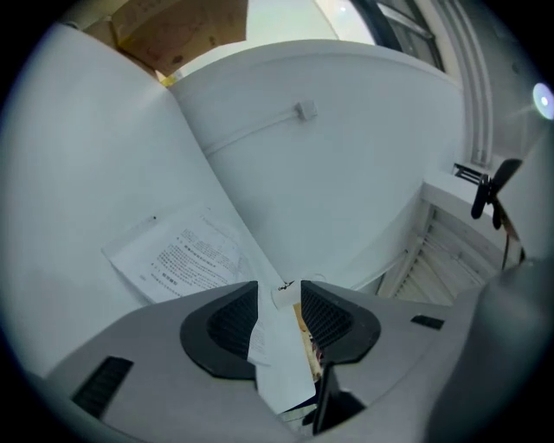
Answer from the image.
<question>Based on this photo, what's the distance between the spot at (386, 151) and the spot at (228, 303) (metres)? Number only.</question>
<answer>1.101</answer>
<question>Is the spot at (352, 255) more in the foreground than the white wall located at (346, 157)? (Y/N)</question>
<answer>N.</answer>
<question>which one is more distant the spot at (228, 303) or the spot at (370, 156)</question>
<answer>spot at (370, 156)</answer>
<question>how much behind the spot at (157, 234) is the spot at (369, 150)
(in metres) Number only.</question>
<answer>0.512</answer>
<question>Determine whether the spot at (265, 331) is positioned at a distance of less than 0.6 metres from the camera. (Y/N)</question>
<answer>Y.</answer>
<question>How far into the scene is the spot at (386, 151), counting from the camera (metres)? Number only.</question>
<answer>0.679</answer>
